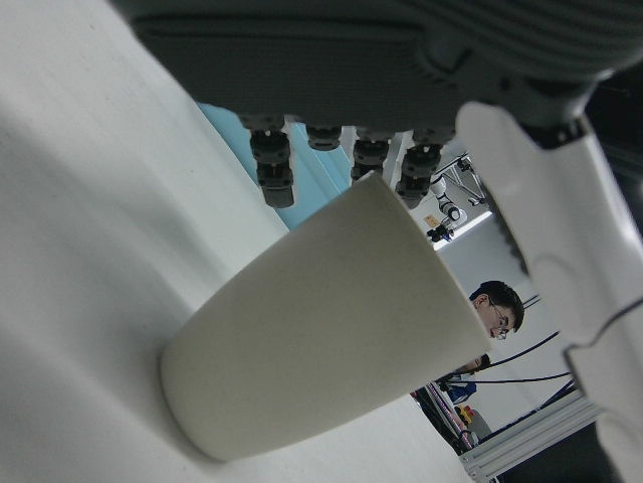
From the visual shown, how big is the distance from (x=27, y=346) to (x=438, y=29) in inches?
5.03

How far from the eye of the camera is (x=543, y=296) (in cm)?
7.7

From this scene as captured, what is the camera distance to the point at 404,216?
0.125 metres

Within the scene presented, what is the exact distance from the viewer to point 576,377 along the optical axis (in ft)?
0.260

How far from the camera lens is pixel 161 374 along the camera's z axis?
0.170 meters

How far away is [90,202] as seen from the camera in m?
0.199

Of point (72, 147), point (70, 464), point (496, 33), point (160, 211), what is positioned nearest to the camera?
point (496, 33)

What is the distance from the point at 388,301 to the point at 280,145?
0.070 m

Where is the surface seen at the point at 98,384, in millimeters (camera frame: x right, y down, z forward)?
(-68, 44, 142)

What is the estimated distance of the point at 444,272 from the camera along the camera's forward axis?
122mm

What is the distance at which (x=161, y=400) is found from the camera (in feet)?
0.540

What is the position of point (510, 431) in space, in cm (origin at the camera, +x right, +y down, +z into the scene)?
(34.6, 35.3, 85.5)

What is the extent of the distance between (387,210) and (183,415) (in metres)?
0.098

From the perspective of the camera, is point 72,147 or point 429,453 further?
point 429,453

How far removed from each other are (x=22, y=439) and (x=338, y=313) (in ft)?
0.267

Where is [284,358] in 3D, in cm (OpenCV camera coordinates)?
(-1.1, 3.4, 13.2)

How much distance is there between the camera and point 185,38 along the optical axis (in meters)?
0.079

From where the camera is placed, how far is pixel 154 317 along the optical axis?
7.55 inches

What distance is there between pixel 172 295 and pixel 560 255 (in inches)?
7.16

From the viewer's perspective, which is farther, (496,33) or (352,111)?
(352,111)

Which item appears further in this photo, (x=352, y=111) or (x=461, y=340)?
(x=461, y=340)

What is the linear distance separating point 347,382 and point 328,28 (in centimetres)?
9.3

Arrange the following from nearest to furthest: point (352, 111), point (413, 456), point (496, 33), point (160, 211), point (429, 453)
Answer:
point (496, 33) → point (352, 111) → point (160, 211) → point (413, 456) → point (429, 453)
